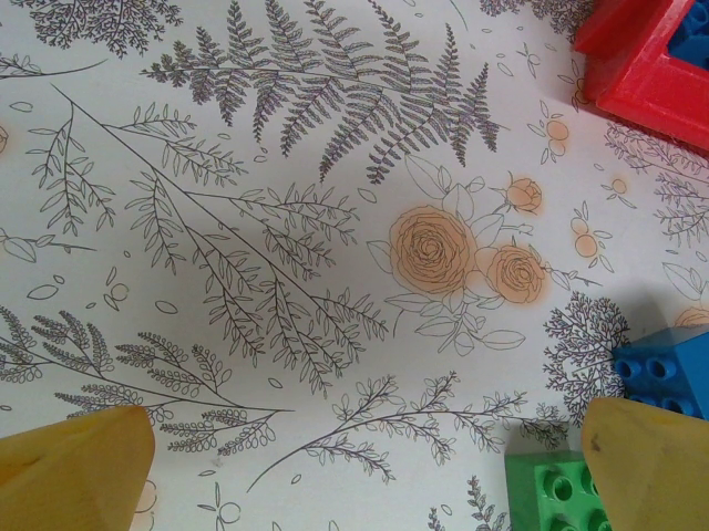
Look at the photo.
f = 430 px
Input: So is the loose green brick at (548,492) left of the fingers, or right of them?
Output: right
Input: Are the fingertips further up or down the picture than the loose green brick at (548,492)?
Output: up
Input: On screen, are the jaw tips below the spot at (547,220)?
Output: yes
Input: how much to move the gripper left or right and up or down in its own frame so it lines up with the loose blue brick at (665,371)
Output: right 11.9 centimetres; down 3.9 centimetres
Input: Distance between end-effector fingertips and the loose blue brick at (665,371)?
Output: 14.0 centimetres
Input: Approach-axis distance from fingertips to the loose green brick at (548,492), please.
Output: 3.1 centimetres
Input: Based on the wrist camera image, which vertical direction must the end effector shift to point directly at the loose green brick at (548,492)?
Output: down
